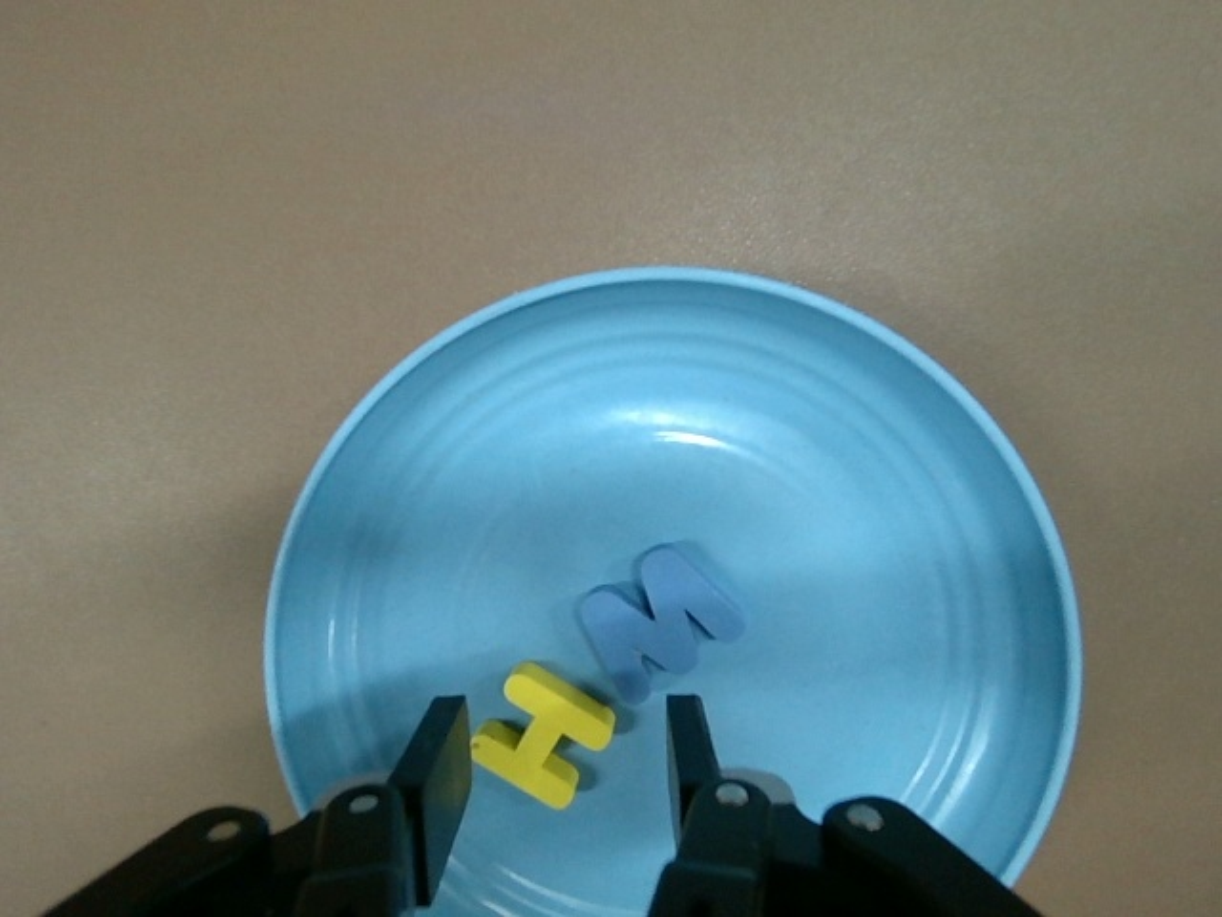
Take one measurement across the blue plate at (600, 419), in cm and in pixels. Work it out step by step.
Real span: about 18.5 cm
Edges: (291, 518), (1072, 596)
Apparent span = sqrt((1072 - 291)^2 + (596 - 518)^2) = 785 px
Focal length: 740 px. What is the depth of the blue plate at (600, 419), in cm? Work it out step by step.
Depth = focal length * real span / apparent span = 740 * 18.5 / 785 = 17.4 cm
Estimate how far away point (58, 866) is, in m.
0.219
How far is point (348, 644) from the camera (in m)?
0.194
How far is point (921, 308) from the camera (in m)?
0.189
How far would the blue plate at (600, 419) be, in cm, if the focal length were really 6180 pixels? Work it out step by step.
Depth = focal length * real span / apparent span = 6180 * 18.5 / 785 = 145.6 cm
